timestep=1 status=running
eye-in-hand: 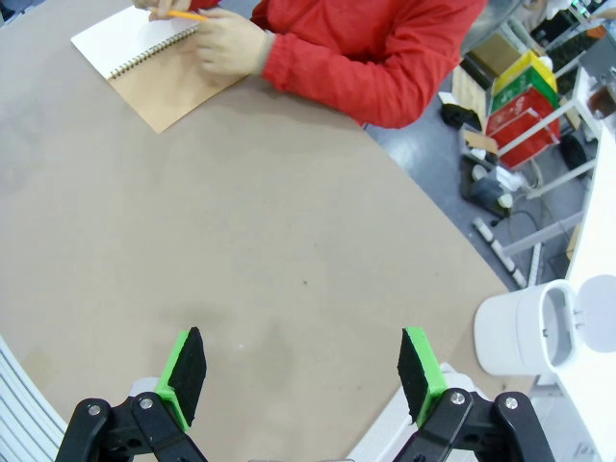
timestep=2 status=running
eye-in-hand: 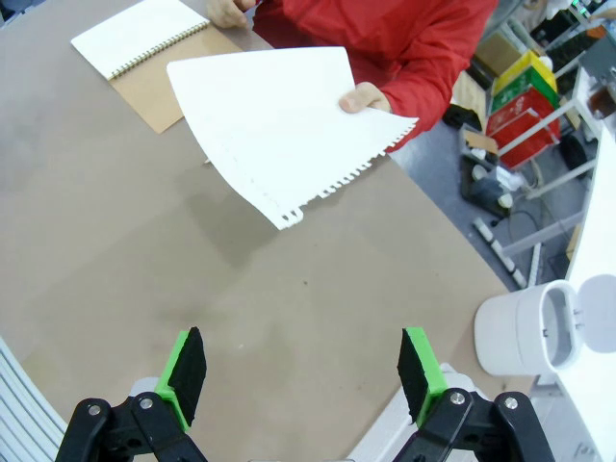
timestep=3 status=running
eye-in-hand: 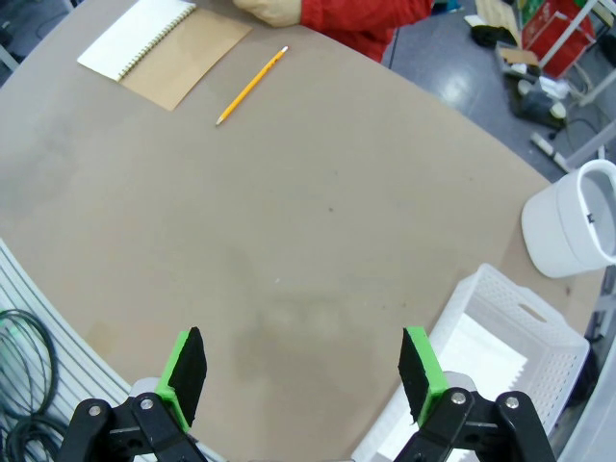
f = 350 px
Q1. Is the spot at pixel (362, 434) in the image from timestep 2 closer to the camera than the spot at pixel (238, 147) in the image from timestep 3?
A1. yep

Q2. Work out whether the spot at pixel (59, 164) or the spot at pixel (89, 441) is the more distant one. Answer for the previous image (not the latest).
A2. the spot at pixel (59, 164)

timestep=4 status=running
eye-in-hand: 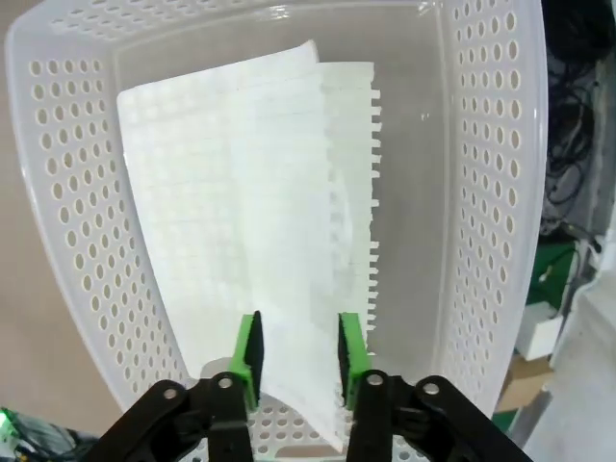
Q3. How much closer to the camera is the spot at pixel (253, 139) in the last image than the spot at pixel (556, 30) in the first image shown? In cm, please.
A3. 174.8 cm

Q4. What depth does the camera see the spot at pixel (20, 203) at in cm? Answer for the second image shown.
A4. 34.9 cm

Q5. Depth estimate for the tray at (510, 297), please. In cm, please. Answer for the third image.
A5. 37.5 cm

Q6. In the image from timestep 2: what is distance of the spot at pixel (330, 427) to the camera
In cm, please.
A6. 39.5 cm

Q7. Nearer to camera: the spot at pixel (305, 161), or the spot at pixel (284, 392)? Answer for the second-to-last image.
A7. the spot at pixel (284, 392)

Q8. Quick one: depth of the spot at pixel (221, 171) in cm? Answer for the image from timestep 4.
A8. 18.4 cm

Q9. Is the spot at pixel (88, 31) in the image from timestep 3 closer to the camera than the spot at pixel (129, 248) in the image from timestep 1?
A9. nope

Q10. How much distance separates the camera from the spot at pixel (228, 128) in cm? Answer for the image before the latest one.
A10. 47.2 cm

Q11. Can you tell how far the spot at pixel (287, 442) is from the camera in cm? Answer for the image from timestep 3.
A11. 38.1 cm

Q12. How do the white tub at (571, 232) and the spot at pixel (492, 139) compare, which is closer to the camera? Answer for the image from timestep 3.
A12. the white tub at (571, 232)

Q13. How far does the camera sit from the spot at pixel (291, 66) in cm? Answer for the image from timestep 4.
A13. 16.0 cm

